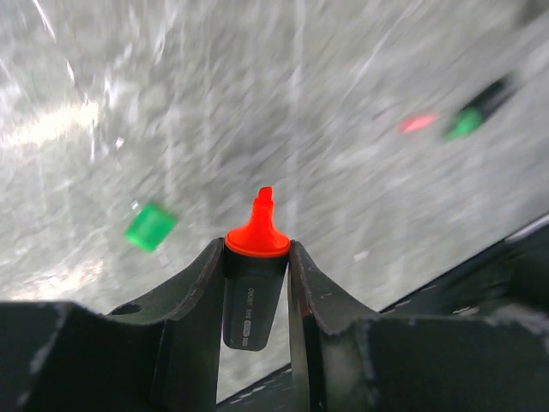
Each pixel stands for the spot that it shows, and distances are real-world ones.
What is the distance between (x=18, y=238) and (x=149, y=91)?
14.2 centimetres

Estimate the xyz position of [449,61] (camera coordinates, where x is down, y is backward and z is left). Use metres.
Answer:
(-0.147, -0.332, -0.176)

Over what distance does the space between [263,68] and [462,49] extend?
0.700 feet

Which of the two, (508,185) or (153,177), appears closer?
(153,177)

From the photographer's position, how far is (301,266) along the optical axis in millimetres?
109

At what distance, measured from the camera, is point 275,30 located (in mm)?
270

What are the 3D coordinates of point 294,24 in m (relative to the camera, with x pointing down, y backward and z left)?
(-0.151, -0.274, -0.017)

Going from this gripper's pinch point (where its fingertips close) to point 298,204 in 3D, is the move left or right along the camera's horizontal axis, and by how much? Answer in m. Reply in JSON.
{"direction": "right", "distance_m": 0.029}

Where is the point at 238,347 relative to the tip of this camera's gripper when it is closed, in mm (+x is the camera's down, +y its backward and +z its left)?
(54, -24, 12)

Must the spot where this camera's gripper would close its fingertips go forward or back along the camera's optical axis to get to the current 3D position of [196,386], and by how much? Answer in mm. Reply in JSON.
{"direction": "back", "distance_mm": 67}

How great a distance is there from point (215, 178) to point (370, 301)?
0.212m

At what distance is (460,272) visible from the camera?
395 mm

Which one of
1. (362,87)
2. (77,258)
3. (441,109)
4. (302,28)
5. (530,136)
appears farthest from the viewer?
(530,136)

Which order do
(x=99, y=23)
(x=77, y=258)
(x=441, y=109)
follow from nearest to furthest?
(x=99, y=23) < (x=77, y=258) < (x=441, y=109)

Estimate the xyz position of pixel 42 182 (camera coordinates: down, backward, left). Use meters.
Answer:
(-0.018, -0.237, 0.165)

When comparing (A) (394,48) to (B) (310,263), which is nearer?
(B) (310,263)

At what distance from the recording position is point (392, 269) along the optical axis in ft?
1.183

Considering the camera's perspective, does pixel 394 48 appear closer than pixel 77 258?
No

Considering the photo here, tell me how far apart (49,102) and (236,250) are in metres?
0.192

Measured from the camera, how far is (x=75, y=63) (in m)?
0.229

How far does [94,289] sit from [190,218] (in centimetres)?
9.2

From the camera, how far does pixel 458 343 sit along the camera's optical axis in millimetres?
33

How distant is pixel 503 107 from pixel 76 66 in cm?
41.5

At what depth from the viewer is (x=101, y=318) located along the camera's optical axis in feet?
0.134

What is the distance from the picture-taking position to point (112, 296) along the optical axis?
0.269 m

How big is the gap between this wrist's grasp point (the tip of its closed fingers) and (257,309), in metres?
0.029

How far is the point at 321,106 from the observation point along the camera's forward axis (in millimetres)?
296
